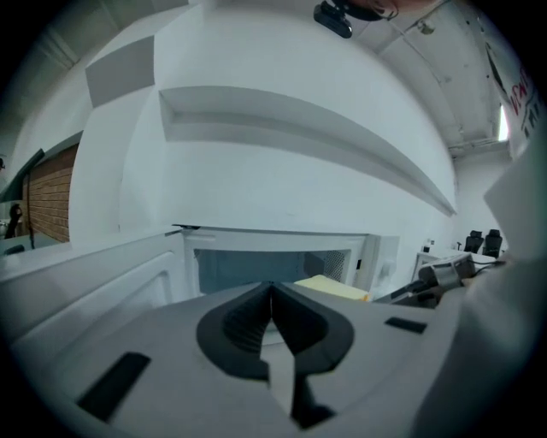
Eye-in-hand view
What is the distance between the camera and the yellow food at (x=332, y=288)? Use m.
0.196 m
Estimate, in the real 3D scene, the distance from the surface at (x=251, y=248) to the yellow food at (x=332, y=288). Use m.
0.156 m
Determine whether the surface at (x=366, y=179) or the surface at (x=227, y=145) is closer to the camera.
The surface at (x=227, y=145)
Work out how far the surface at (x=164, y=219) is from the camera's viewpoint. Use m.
0.438 m
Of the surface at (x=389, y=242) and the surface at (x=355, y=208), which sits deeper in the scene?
The surface at (x=355, y=208)
